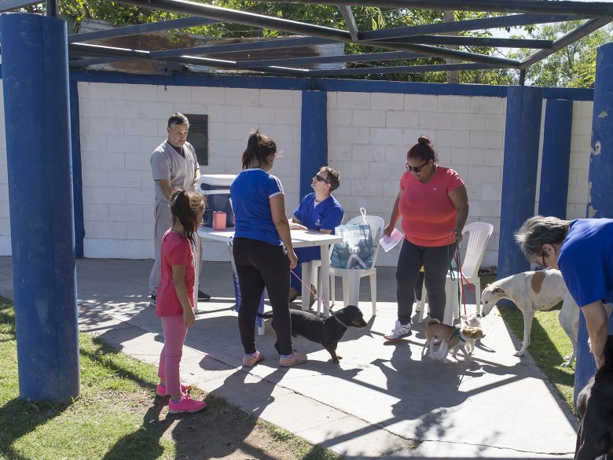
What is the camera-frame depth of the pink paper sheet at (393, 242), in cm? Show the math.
Edges: (381, 247), (402, 232)
Physical span across the view ≈ 24.6 cm
Apparent span = sqrt((402 - 381)^2 + (247 - 232)^2) = 26 px
Focal length ≈ 730 px
Distance from the camera = focal length * physical span / apparent span = 730 * 24.6 / 26 = 690.7 cm
